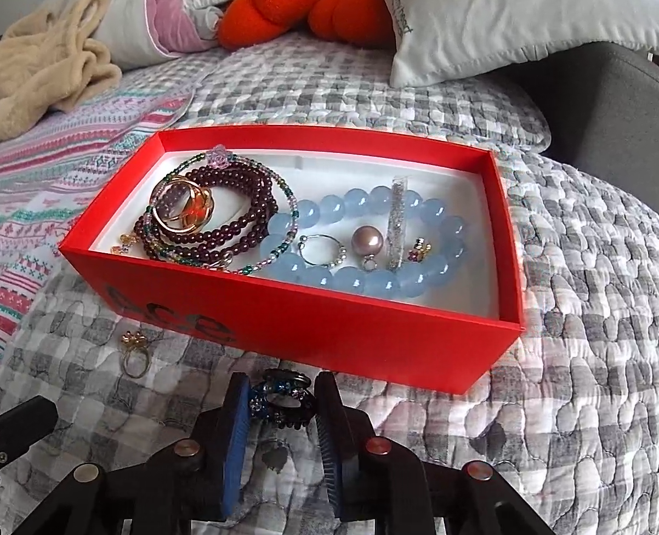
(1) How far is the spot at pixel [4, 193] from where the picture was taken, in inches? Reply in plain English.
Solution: The distance from the camera to the spot at pixel [4, 193] is 15.3in.
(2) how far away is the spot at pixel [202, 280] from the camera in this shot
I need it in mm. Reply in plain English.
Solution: The estimated depth of the spot at pixel [202, 280] from the camera is 103mm.
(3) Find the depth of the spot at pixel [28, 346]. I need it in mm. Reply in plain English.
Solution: The estimated depth of the spot at pixel [28, 346] from the camera is 143mm.
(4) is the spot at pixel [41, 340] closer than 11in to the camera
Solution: yes
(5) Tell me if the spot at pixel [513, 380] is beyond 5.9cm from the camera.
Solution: yes
